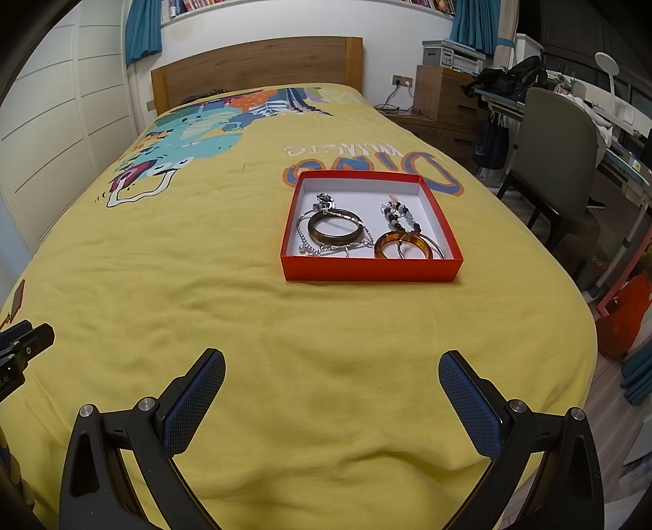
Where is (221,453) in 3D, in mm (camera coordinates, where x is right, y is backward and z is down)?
(-85, -147, 137)

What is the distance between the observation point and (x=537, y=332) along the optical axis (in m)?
0.220

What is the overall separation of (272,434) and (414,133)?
1.823m

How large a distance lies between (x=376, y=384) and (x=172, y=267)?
0.288 m

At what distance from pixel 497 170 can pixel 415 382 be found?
1959mm

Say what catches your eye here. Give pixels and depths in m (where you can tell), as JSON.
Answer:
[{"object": "wooden headboard", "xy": [261, 70], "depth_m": 1.252}, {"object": "shallow red box", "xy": [369, 270], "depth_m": 0.267}, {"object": "grey-green chair", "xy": [561, 150]}, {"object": "wooden dresser", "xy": [443, 93], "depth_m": 1.220}, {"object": "dark brown bangle", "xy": [335, 232]}, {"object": "amber bangle", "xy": [404, 245]}]

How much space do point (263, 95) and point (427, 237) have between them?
1.386m

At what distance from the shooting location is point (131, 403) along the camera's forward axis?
167 mm

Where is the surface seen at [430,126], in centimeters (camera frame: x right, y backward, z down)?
(68.9, -141.6, -105.7)

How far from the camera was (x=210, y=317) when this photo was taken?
0.795 feet

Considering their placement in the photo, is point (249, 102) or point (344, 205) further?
point (249, 102)

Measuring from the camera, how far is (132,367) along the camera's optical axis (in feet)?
0.638

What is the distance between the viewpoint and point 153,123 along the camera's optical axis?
1.065m

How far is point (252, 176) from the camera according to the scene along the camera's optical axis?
1.478ft

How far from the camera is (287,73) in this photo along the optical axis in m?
1.303

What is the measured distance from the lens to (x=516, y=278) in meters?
0.280

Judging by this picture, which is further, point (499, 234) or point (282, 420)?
point (499, 234)

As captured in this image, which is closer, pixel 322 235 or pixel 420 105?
pixel 322 235
